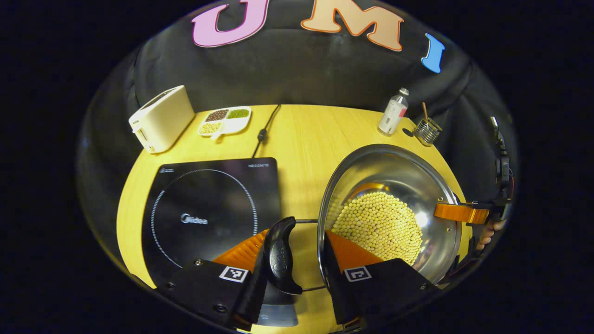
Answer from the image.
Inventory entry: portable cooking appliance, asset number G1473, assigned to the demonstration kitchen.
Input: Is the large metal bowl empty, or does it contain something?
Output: The large metal bowl contains many small, round, pale yellow items.
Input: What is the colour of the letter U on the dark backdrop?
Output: Pink
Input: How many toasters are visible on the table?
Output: There is one toaster on the table.
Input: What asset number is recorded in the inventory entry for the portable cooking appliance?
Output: G1473
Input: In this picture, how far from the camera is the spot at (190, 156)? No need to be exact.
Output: 0.30 m.
